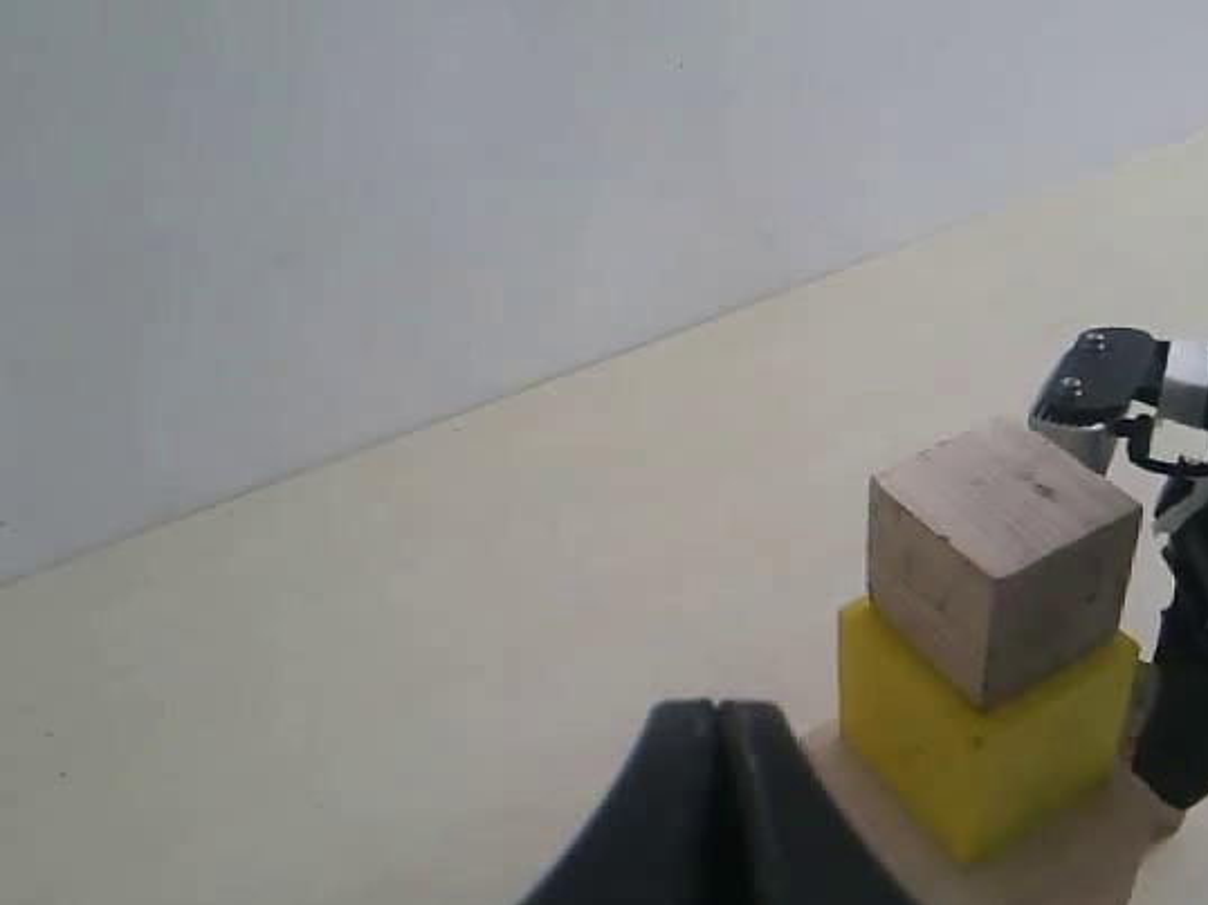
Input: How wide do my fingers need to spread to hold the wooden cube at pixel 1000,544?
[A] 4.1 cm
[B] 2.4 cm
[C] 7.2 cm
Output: [C]
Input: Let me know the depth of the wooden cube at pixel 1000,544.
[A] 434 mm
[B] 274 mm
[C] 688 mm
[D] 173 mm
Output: [B]
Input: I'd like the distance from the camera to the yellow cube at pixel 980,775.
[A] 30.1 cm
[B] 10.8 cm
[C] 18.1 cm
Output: [A]
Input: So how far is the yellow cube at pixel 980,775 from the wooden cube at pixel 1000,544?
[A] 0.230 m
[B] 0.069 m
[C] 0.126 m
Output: [B]
